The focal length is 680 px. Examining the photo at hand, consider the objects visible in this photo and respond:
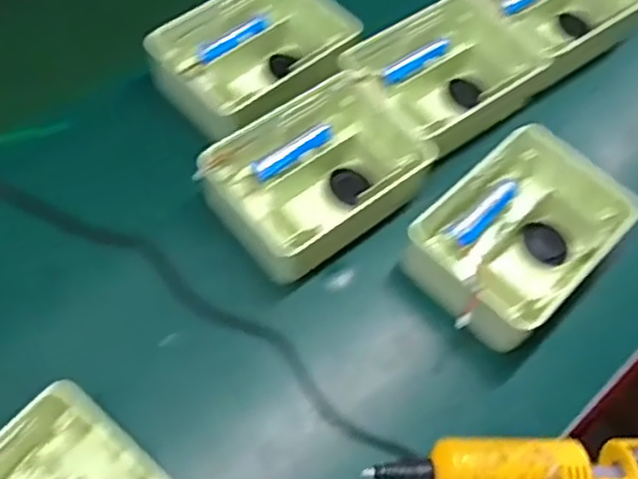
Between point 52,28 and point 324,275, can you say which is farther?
point 52,28

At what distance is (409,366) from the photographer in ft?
1.582

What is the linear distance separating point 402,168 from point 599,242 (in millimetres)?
147

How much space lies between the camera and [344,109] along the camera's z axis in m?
0.525

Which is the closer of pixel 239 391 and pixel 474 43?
pixel 239 391

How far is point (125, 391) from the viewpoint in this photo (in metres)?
0.439

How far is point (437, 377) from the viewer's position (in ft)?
1.585

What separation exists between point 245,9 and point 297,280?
244mm

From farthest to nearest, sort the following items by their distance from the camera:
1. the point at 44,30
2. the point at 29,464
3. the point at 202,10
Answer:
1. the point at 44,30
2. the point at 202,10
3. the point at 29,464

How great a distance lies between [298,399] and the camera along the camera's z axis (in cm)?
44.5

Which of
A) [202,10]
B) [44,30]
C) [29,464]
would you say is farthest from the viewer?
[44,30]

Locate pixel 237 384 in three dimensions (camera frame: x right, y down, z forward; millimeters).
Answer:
(-54, 95, 448)

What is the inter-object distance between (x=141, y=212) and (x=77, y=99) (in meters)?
0.186

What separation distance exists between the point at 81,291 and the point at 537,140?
348 millimetres

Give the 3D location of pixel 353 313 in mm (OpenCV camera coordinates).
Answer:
(25, 52, 486)

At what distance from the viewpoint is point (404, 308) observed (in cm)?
49.8

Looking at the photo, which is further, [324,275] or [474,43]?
[474,43]

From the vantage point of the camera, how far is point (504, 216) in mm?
502

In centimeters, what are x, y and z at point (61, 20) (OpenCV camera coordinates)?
(-23.2, -19.7, 60.6)

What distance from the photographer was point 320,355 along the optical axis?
46.6cm

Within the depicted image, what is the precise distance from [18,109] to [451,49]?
38.6cm

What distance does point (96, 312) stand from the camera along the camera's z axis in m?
0.466

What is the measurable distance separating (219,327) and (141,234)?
9.2 cm
